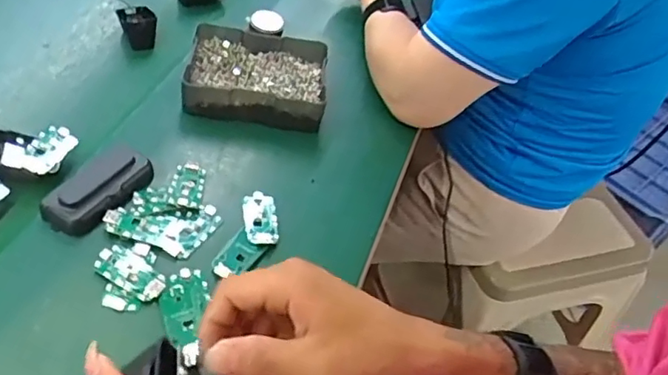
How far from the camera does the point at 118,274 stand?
19.08 inches

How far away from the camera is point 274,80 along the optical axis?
65.9 centimetres

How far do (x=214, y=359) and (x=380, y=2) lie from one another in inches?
22.25

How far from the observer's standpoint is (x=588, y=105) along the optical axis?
0.681 metres

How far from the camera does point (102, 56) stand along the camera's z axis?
2.249 feet

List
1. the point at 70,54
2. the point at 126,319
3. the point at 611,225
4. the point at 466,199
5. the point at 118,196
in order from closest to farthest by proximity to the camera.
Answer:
the point at 126,319, the point at 118,196, the point at 70,54, the point at 466,199, the point at 611,225

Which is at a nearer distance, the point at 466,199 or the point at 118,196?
the point at 118,196

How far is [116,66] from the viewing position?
2.239 ft

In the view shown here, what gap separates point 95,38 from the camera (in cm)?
70.6

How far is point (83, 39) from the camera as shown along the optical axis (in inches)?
27.58

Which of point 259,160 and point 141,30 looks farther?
point 141,30

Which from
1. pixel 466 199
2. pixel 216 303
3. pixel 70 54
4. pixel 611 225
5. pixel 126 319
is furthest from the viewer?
pixel 611 225

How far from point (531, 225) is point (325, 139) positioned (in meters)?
0.359

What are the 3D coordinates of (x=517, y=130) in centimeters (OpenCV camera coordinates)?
(22.4, -7.0, 72.1)

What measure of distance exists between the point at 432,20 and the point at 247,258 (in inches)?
13.44

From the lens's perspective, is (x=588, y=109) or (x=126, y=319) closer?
(x=126, y=319)

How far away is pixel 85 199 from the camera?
1.671 ft

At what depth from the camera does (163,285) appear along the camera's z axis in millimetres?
488

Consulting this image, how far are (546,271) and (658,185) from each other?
52.9 cm

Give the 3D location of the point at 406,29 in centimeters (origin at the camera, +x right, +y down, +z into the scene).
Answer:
(8.7, -19.0, 69.6)

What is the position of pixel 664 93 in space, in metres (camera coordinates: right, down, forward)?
(0.373, -0.107, 0.676)

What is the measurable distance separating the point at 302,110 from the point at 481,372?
1.175 ft

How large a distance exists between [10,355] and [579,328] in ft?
3.489
